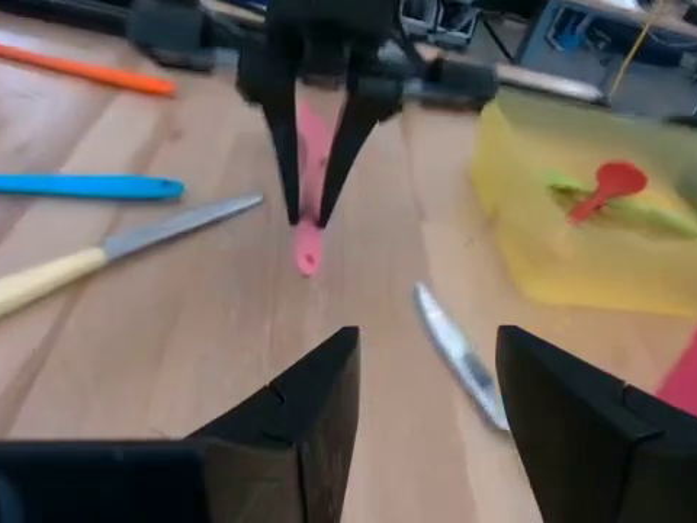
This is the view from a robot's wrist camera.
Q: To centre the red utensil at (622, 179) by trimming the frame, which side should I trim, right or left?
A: left
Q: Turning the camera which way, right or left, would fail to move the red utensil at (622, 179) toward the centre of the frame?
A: left
